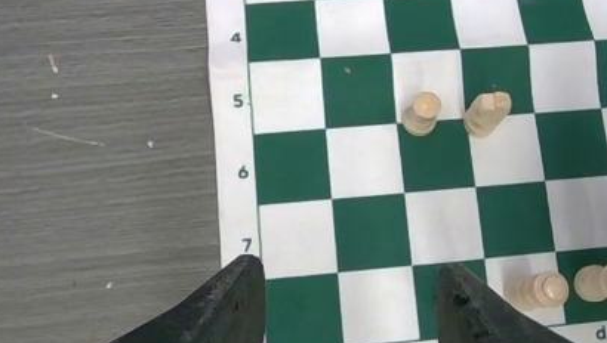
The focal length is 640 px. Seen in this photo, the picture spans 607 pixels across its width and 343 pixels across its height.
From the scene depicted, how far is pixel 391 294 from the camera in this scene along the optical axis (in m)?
0.310

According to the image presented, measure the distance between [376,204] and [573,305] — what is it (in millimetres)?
111

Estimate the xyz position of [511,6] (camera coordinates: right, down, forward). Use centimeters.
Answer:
(11.4, -9.0, 34.4)

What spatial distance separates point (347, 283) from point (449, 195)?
2.69 inches

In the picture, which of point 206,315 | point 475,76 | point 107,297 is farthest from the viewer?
point 475,76

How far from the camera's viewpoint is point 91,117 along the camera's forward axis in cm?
33.6

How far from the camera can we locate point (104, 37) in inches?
13.62

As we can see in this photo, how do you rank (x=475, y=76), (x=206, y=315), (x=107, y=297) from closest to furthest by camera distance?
(x=206, y=315) < (x=107, y=297) < (x=475, y=76)

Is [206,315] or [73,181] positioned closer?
[206,315]

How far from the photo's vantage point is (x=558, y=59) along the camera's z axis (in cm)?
33.6

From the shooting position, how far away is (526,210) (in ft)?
1.045

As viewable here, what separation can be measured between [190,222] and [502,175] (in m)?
0.160

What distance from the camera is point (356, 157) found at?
1.072 ft

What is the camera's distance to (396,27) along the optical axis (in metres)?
0.342

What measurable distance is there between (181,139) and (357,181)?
0.301 feet

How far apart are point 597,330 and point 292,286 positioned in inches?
6.04

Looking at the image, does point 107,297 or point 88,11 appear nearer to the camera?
point 107,297

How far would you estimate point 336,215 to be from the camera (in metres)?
0.320

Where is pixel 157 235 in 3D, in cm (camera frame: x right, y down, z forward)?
(-7.1, 3.2, 32.1)

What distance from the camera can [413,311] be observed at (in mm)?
308

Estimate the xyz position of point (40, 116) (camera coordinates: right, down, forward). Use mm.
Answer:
(-132, -28, 337)

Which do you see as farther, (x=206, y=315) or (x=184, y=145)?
(x=184, y=145)

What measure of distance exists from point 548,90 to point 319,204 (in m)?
0.137
